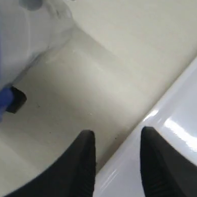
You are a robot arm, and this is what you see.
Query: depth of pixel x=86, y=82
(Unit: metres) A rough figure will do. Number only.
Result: 0.25
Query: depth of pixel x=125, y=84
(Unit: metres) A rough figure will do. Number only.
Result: 0.25
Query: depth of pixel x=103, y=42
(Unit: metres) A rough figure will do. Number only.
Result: 0.25
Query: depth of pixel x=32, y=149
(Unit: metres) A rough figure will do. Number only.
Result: 0.25
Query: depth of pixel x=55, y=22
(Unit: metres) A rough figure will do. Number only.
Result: 0.25
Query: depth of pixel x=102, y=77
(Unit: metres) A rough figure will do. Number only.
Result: 0.25
